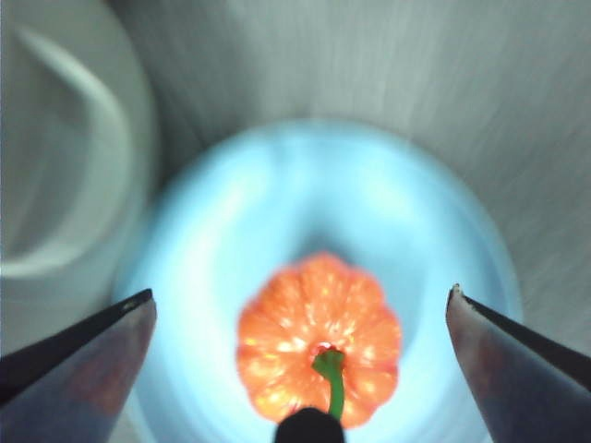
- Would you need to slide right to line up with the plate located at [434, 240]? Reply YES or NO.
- YES
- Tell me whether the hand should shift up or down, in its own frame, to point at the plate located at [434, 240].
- down
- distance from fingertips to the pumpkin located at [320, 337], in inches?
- about 1.8 inches
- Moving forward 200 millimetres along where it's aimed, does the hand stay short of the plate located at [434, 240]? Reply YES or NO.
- NO
